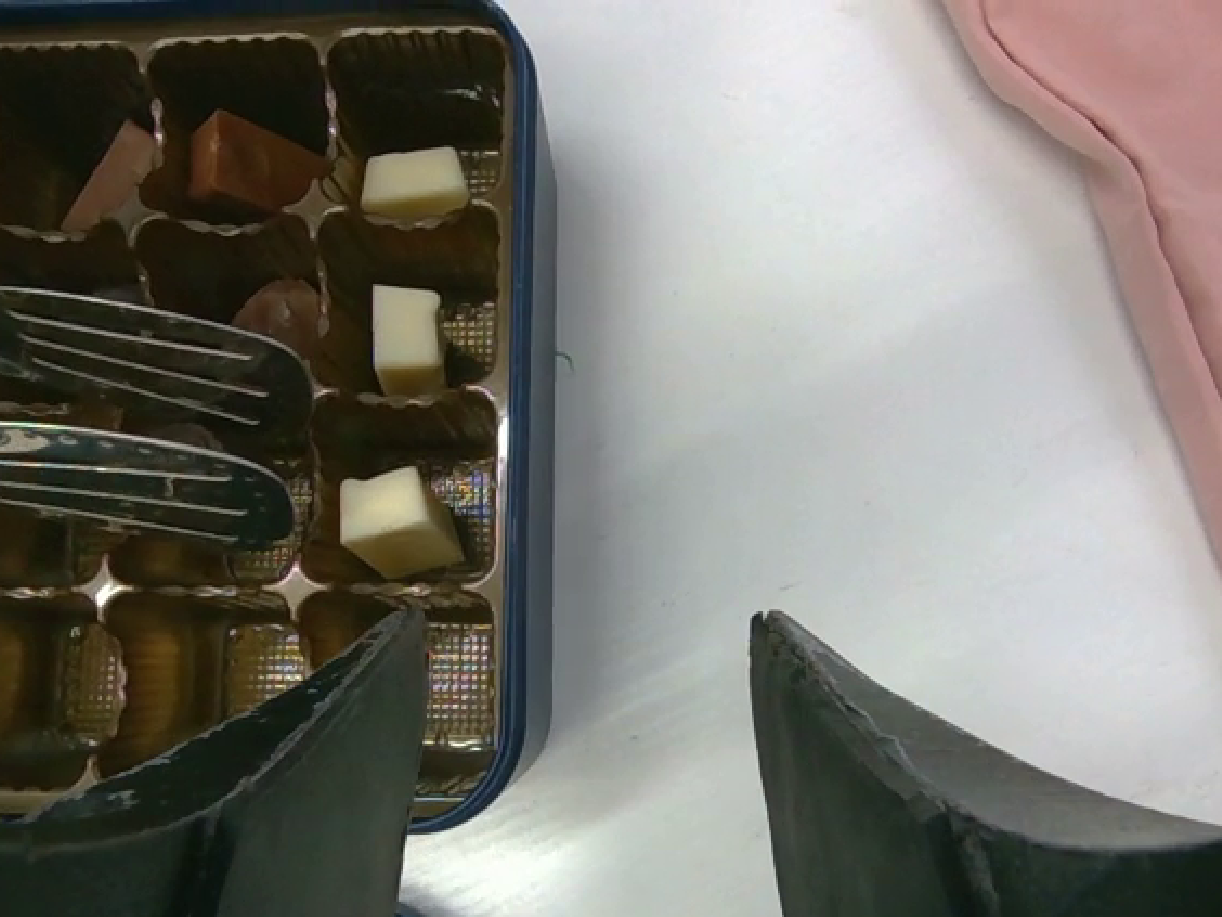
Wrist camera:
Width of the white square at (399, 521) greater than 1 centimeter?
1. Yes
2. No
1. Yes
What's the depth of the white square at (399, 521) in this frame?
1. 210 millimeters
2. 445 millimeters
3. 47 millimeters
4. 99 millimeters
1. 210 millimeters
